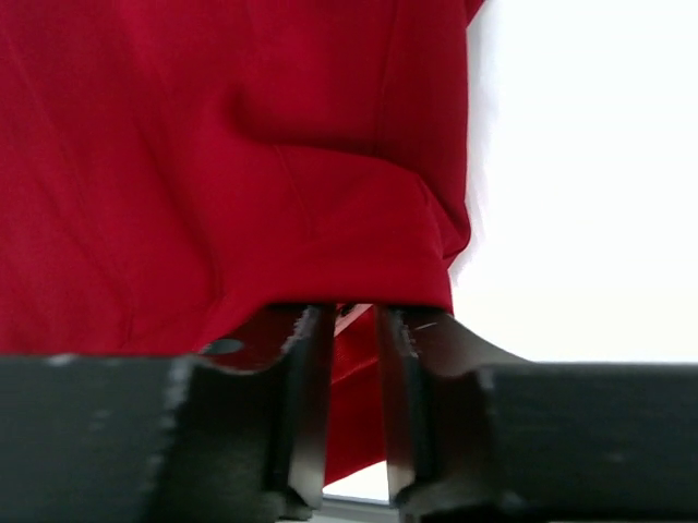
Q: What depth would a depth sensor at the camera report for the point at 58,457?
A: 3.3cm
Q: Q: distance between the point at 196,214 and the point at 220,290?
A: 3.5cm
Q: Is the point at 630,293 further back in the scene than the point at 196,214?
A: no
Q: Please tell me the depth of the point at 612,181 as seen from the camera.
A: 15.0cm
Q: Can you measure the point at 159,102 to the point at 58,457?
A: 17.3cm
Q: Determine whether the point at 522,344 is positioned at a distance of less than 30cm from the camera.
A: yes
